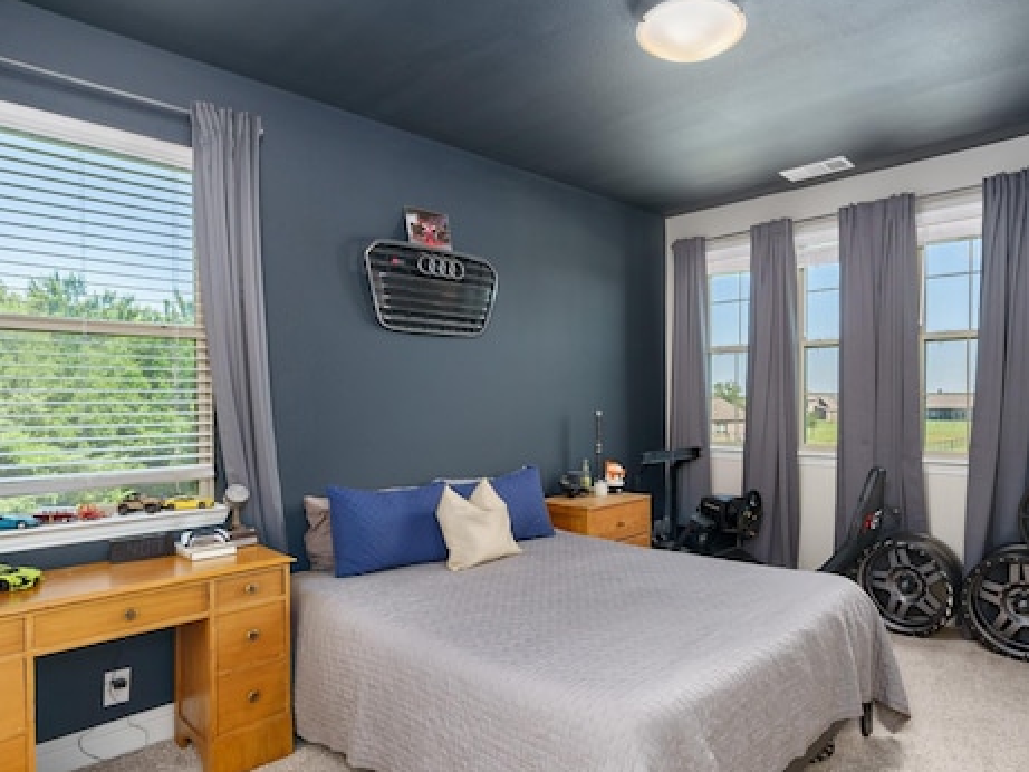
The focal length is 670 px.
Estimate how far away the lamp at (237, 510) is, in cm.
273.8
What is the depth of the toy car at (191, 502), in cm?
275.8
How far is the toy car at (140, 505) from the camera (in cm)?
266.0
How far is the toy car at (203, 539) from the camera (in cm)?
256.9
